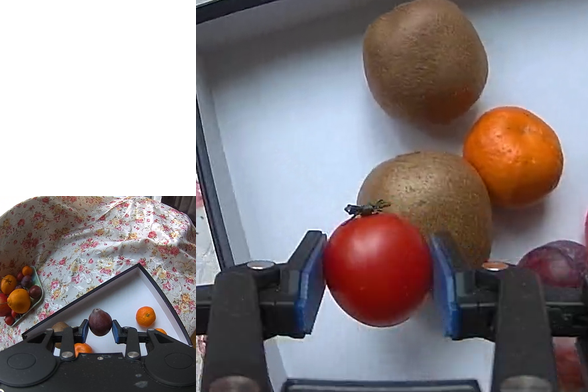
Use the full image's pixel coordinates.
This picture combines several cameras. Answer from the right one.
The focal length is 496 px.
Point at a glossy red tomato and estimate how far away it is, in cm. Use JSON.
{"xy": [378, 268], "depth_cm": 12.6}
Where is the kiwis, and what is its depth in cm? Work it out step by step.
Position in the image: (425, 59)
Opposite edges: (396, 7), (453, 121)
Size in pixels = √((453 − 396)² + (121 − 7)²) = 127 px
Actual size ≈ 5.3 cm
Depth = focal length × actual size / size in pixels = 496 × 5.3 / 127 = 20.7 cm
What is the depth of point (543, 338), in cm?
7.3
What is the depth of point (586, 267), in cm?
18.0
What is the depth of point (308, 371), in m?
0.192
